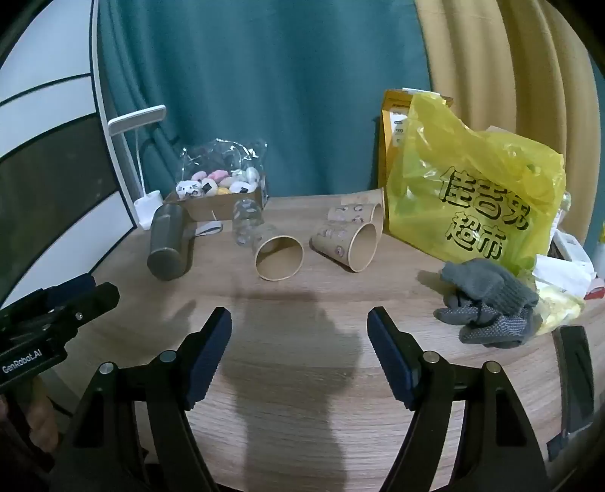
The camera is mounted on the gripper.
(1) Give an estimate of the distance between the white desk lamp at x=150, y=202 and the paper cup at x=349, y=243. Tell me briefly.
Solution: Straight line: 548 mm.
(2) What width must the gripper clear to close on the paper cup at x=349, y=243? Tell me briefly.
Solution: roughly 59 mm
(3) Need to know the nearer one: the white desk lamp at x=150, y=202 or the yellow plastic bag at x=467, y=193. Tell me briefly.
Solution: Going with the yellow plastic bag.
(4) What is the real-world size of the paper cup at x=349, y=243 at its longest? Tell me briefly.
Solution: That's around 93 mm.
(5) So how far away from us is the paper cup at x=349, y=243 in this picture? Tell me briefly.
Solution: I'd estimate 300 mm.
